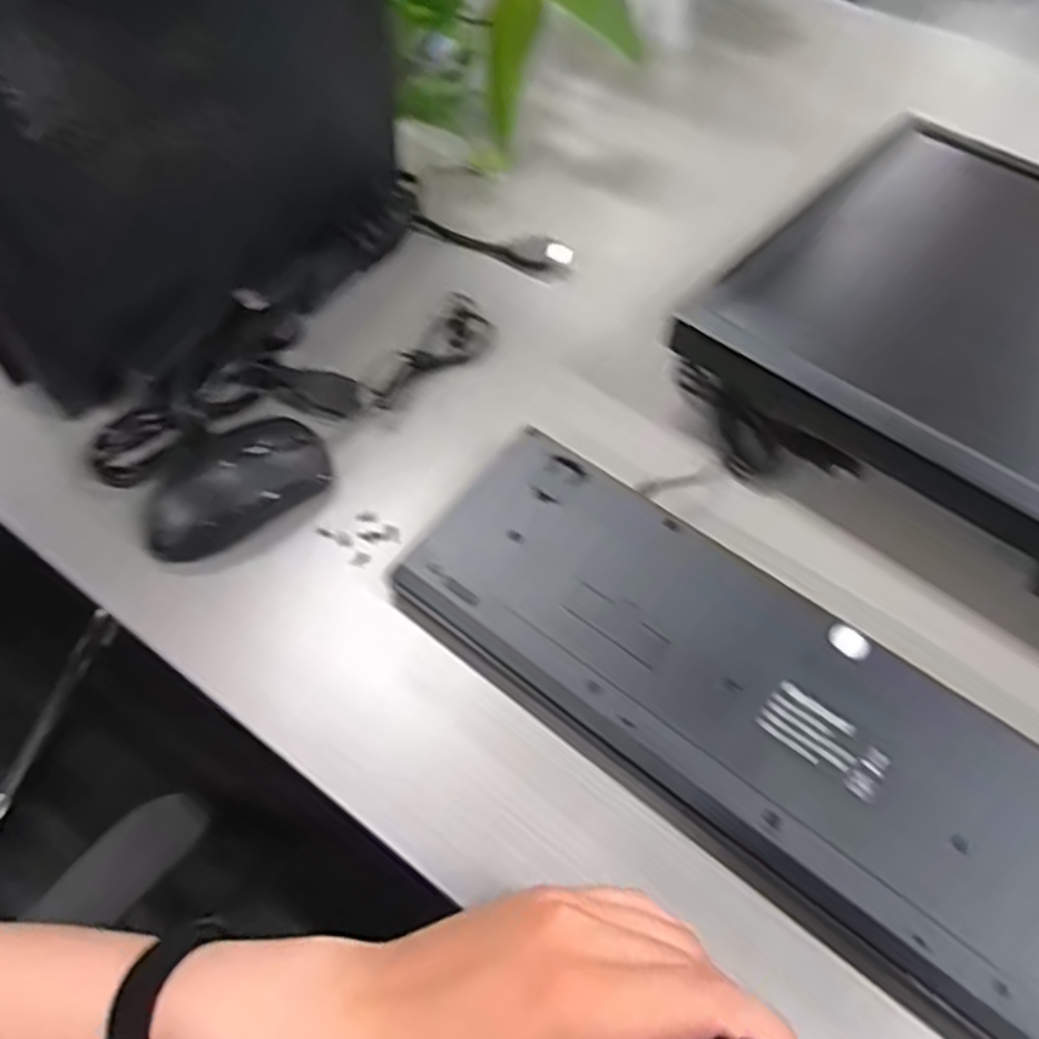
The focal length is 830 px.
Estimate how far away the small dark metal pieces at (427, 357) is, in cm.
51.9
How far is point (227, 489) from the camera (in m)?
0.453
